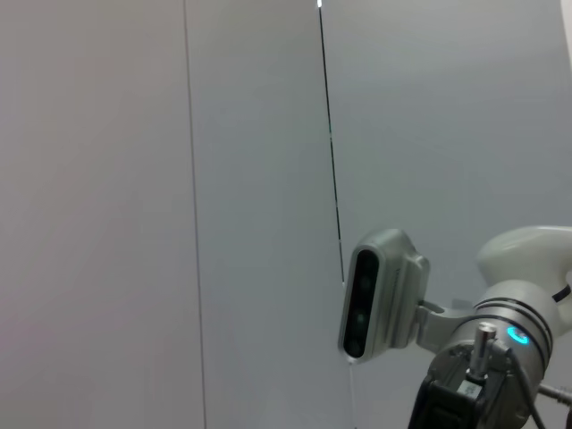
Question: Depth to the spot at (283, 63), please.
[a] 34 inches [b] 8 inches [c] 16 inches
Answer: a

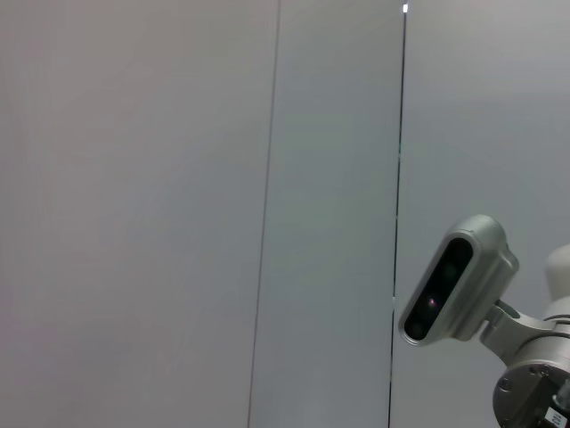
Question: Depth to the spot at (119, 269), please.
[a] 18 inches [b] 8 inches
Answer: a

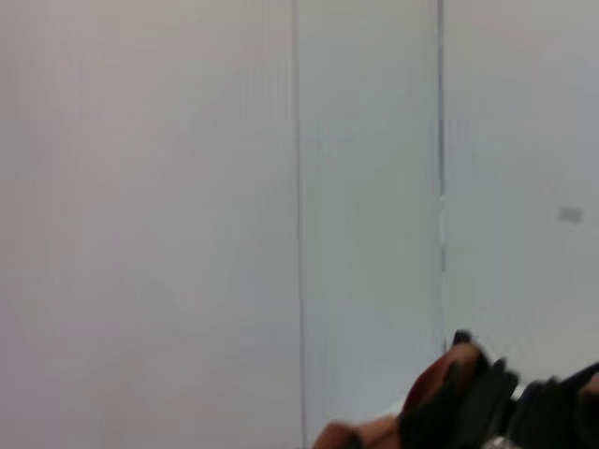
Question: Depth to the spot at (418, 202), please.
[a] 35 inches [b] 23 inches
Answer: a

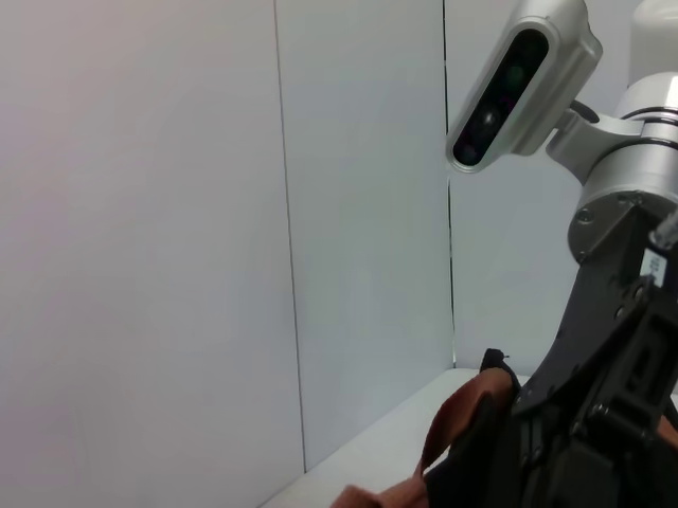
Question: Depth to the spot at (381, 235), please.
[a] 104 inches [b] 190 inches [c] 57 inches [d] 31 inches
Answer: d

